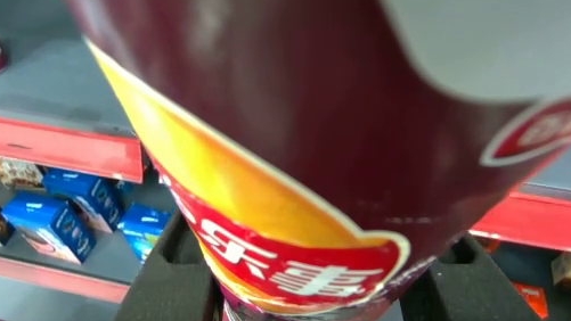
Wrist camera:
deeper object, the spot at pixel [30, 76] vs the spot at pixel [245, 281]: The spot at pixel [30, 76]
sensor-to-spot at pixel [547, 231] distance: 288 mm
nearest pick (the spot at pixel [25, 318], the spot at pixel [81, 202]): The spot at pixel [81, 202]
